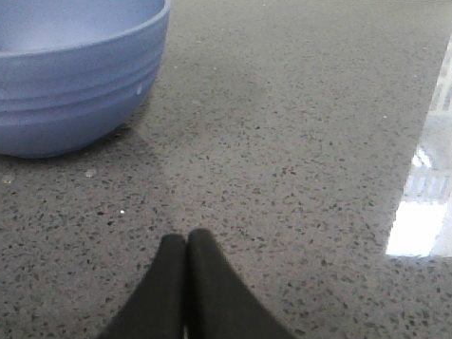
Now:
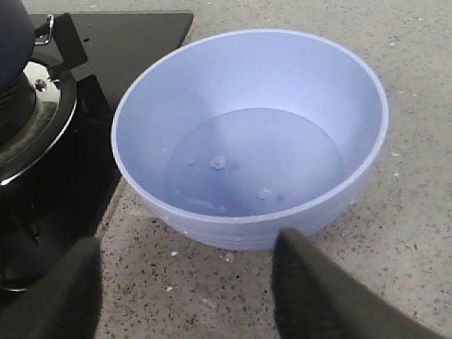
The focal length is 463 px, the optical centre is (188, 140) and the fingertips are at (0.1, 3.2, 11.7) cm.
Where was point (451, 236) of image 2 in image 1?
[240, 149]
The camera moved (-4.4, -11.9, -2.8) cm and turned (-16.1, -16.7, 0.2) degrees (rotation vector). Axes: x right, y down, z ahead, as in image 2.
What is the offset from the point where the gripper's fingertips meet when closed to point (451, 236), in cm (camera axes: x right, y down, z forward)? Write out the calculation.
In image 1: (240, 149)
Lens distortion: small
Without the rotation = (240, 149) rotated by (16.1, 16.7, -0.2) degrees = (391, 10)
Disparity in y = 10 - 236 = -226 px
Pixels from centre = 10 - 140 = -130 px
Depth = (focal length * move down - pixels from centre * move ahead) / disparity = (463 * (-11.9) - (-130) * (-2.8)) / (-226) = (-5509.7 - 364) / (-226) = -5873.7 / (-226) = 26.0 cm
Right of the camera: about 14.6 cm
Down from the camera: about 5.4 cm
Offset = (right, down, depth) - fingertips = (14.6, 5.4, 26.0) - (0.1, 3.2, 11.7) = (14.5, 2.2, 14.3) cm
Between the fingers? no
